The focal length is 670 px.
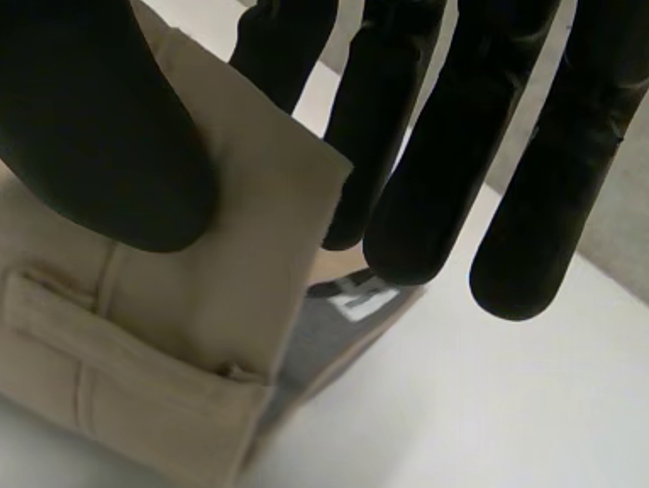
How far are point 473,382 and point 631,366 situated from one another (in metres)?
0.185

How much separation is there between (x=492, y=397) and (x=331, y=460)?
0.139 metres

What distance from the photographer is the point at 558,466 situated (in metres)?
0.384

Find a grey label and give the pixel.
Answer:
(341, 307)

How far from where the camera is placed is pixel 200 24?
26.79 inches

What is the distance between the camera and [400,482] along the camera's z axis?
1.052ft

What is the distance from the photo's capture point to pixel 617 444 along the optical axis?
432mm

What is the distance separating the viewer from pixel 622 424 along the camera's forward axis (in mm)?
452

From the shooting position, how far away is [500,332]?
1.550 feet

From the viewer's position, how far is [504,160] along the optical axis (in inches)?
26.72

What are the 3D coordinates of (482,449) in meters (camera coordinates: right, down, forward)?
(0.088, 0.115, 0.365)

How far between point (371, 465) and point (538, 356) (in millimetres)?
200

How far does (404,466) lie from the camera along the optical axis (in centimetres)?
33.0

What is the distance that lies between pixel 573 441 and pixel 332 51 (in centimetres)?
48.3

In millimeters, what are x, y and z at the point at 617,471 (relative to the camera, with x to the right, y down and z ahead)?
(183, 142, 409)
